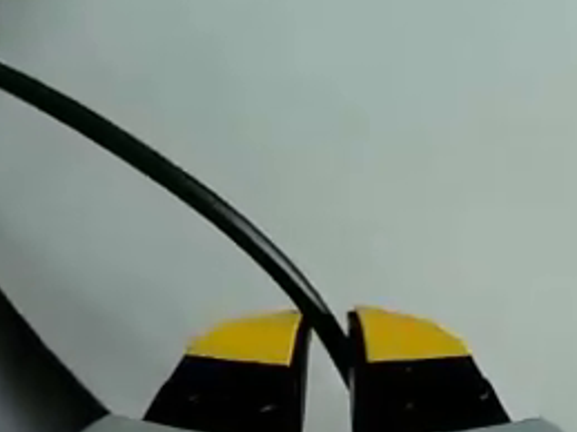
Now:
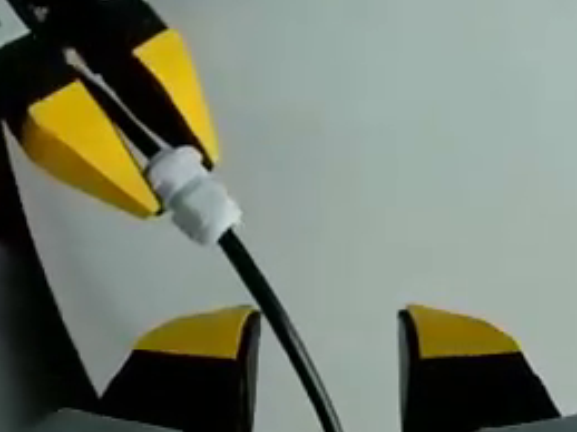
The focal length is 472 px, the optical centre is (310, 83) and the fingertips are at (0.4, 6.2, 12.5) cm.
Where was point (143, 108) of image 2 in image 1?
out of view
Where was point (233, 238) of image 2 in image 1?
[0, 71]
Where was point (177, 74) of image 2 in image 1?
out of view
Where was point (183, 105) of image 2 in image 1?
out of view
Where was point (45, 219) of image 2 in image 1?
out of view
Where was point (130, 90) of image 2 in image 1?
out of view
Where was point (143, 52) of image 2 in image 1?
out of view
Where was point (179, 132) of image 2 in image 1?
out of view
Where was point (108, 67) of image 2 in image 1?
out of view
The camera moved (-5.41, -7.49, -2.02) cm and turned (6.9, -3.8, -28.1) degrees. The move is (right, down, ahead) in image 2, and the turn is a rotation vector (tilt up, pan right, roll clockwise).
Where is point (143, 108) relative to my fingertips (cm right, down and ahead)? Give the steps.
In image 1: out of view, so can't triangulate
Depth ≈ 14.8 cm
Right of the camera ≈ -5.5 cm
Down from the camera ≈ 0.8 cm
Offset = (right, down, depth) - fingertips = (-5.5, 0.8, 14.8) - (0.4, 6.2, 12.5) = (-5.9, -5.4, 2.3) cm
Between the fingers? no
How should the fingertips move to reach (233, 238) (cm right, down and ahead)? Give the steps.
In image 1: (0, 71)
Lens distortion: too large to triangulate
Depth ≈ 13.7 cm
Right of the camera ≈ -2.3 cm
Down from the camera ≈ 4.7 cm
Offset = (right, down, depth) - fingertips = (-2.3, 4.7, 13.7) - (0.4, 6.2, 12.5) = (-2.7, -1.5, 1.2) cm
Between the fingers? maybe
